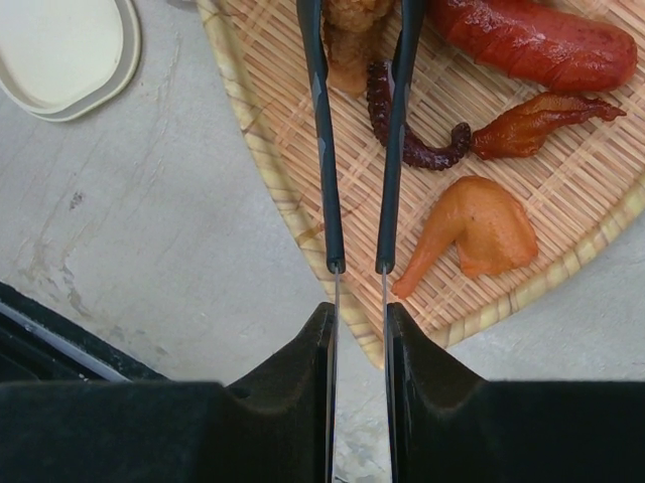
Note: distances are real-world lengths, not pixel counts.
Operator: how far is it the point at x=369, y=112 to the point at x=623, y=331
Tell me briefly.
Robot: It's about 17.4 cm.
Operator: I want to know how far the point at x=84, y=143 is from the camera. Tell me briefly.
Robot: It's about 29.5 cm away.
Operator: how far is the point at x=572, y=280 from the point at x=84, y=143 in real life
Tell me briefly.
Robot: Close to 30.4 cm.
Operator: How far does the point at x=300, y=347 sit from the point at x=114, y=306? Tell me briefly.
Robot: Estimated: 26.0 cm.
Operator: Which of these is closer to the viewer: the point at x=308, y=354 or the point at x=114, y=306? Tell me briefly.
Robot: Should be the point at x=308, y=354.
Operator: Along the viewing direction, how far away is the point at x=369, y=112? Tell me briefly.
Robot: Roughly 21.3 cm from the viewpoint.
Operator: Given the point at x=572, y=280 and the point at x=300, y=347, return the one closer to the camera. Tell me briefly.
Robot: I'd say the point at x=300, y=347.
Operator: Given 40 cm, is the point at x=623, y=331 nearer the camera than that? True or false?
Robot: True
